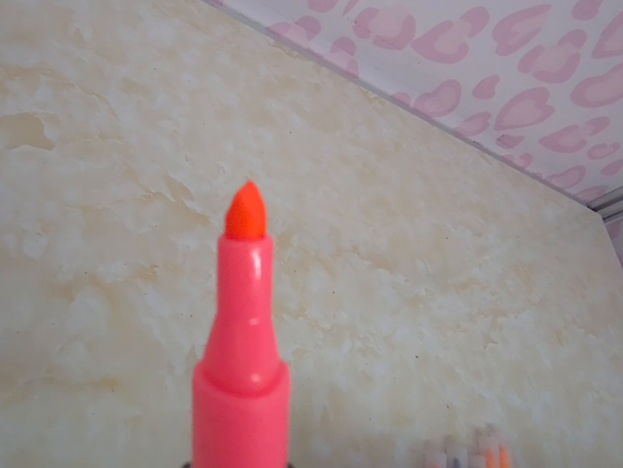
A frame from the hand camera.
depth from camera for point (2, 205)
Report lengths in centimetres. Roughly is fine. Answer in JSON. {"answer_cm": 24}
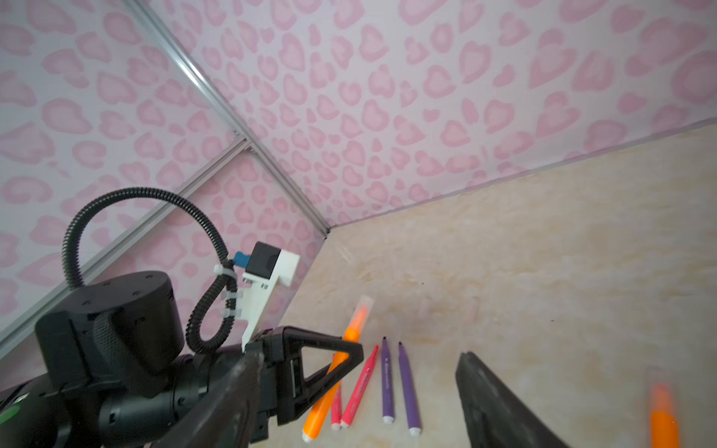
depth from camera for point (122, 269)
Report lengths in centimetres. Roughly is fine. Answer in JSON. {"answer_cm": 55}
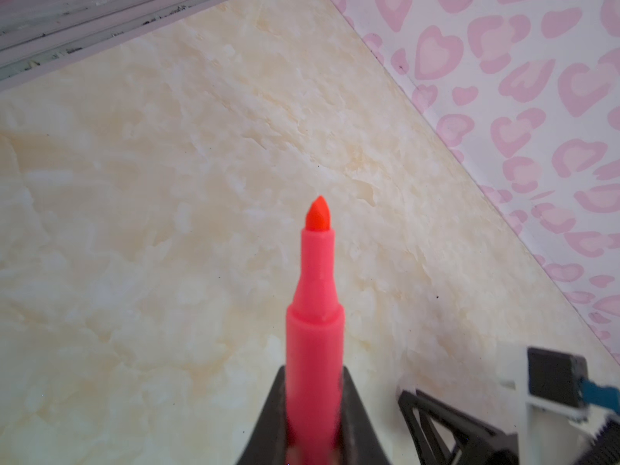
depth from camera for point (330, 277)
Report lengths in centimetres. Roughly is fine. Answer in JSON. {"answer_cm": 6}
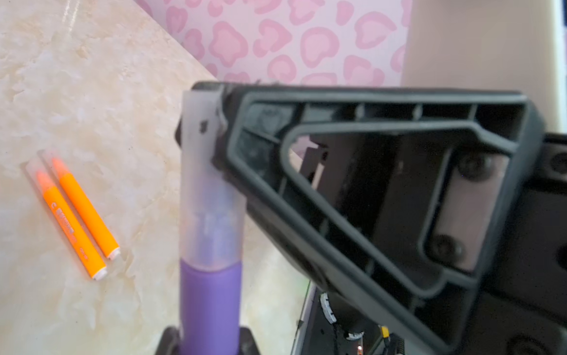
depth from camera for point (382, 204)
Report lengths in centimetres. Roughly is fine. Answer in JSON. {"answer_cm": 12}
